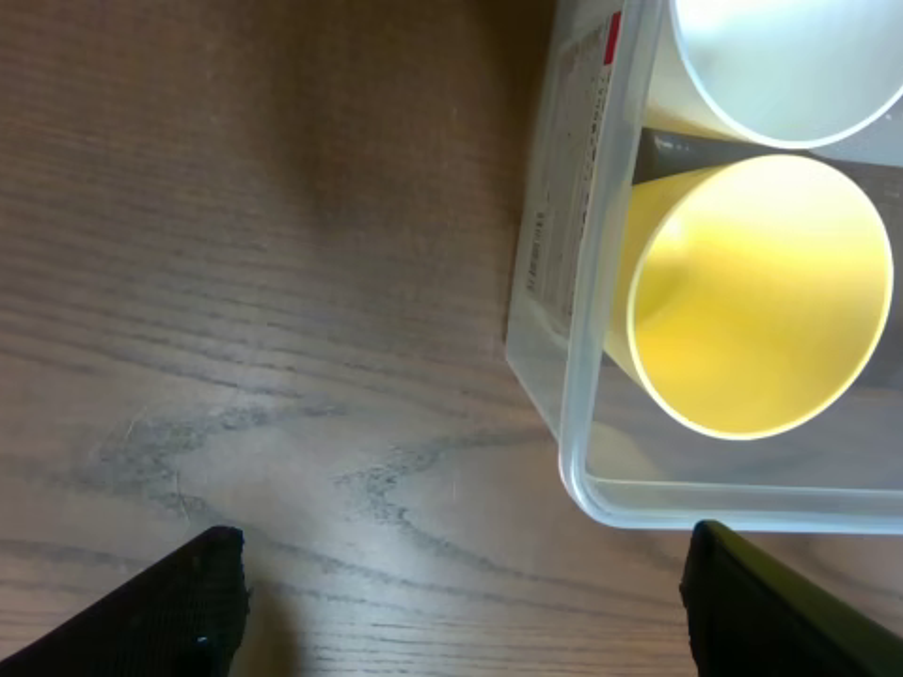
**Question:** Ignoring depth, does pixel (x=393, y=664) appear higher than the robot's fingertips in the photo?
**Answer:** No.

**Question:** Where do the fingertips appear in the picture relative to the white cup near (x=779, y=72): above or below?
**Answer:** Below.

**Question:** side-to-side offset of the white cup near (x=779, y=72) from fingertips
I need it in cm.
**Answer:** Right: 8.4 centimeters.

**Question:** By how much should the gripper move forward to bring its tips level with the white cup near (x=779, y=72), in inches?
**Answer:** Approximately 3.9 inches.

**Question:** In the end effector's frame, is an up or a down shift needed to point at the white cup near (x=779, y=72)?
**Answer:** Up.

